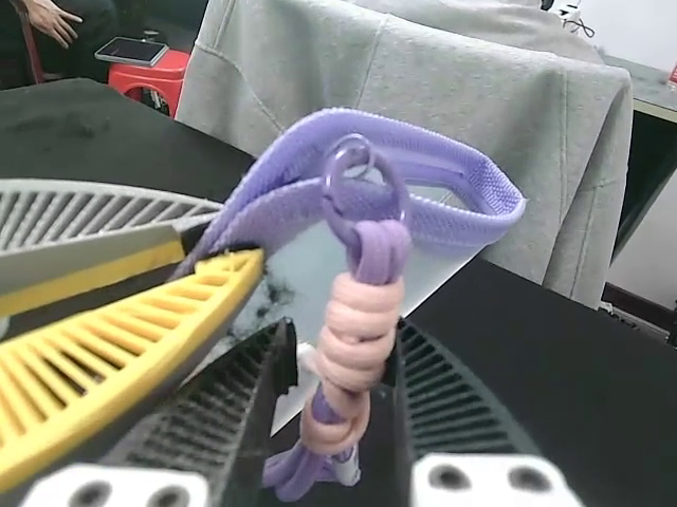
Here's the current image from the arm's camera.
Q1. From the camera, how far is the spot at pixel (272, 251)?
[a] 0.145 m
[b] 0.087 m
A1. a

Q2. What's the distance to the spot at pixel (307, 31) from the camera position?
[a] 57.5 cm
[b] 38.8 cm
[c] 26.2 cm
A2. a

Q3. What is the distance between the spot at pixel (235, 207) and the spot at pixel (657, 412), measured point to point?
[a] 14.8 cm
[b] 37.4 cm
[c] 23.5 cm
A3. b

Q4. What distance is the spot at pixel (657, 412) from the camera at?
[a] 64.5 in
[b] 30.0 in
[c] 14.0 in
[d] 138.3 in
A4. c

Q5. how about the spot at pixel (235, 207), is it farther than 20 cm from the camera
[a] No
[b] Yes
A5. a

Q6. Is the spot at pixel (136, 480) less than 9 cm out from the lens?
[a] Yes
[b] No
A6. a

